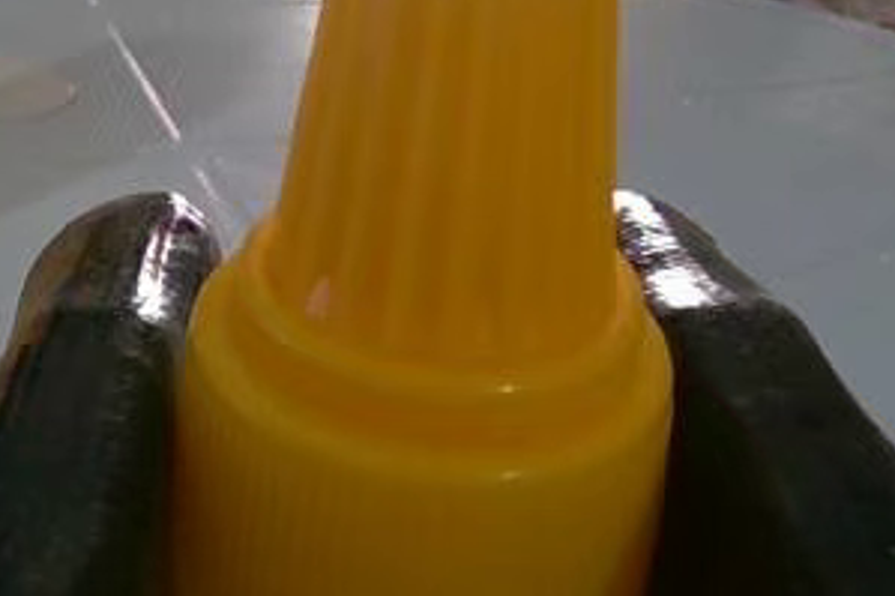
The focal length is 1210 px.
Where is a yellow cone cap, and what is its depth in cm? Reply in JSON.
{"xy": [420, 411], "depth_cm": 6.2}
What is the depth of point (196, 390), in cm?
6.8
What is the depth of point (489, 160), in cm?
6.2
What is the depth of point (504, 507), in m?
0.06
